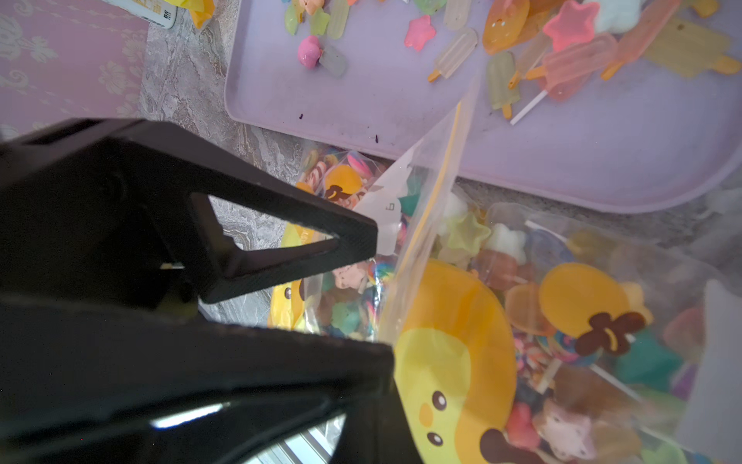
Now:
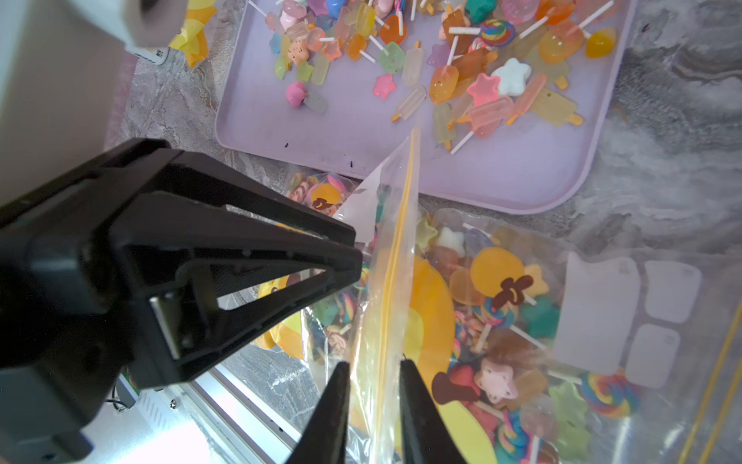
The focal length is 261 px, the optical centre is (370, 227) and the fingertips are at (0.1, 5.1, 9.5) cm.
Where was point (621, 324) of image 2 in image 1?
out of view
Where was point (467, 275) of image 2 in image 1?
[531, 295]
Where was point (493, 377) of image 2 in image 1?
[562, 429]
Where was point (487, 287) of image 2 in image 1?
[565, 322]
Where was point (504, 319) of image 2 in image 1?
[582, 356]
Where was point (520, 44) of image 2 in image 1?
out of view
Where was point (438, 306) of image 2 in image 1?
[491, 336]
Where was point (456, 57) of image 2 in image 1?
out of view
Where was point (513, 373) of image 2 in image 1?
[591, 426]
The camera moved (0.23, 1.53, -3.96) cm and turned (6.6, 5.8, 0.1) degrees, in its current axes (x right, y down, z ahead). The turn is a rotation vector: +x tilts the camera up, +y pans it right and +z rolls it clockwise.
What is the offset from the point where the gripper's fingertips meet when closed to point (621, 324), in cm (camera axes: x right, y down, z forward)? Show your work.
In image 1: out of view, so can't triangulate
Estimated depth: about 12.1 cm
Right of the camera: about 11.7 cm
Down from the camera: about 4.2 cm
Offset = (right, down, depth) - fingertips = (11.7, 4.2, 12.1) - (0.1, 5.1, 9.5) = (11.6, -0.9, 2.6) cm
Between the fingers? no
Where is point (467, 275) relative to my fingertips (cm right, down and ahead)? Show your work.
In image 1: (531, 295)
Lens distortion: small
Corrected for the turn = (531, 295) rotated by (-6.6, -5.8, -0.1) degrees = (502, 323)
Parallax in y = 323 - 275 = 48 px
Pixels from centre = 323 - 227 = 96 px
Depth = (focal length * move down - pixels from centre * move ahead) / parallax = (261 * 1.53 - 96 * (-3.96)) / 48 = (399.33 - (-380.16)) / 48 = 779.49 / 48 = 16.2 cm
Right of the camera: about 6.0 cm
Down from the camera: about 2.8 cm
Offset = (right, down, depth) - fingertips = (6.0, 2.8, 16.2) - (0.1, 5.1, 9.5) = (5.9, -2.3, 6.7) cm
Between the fingers? no
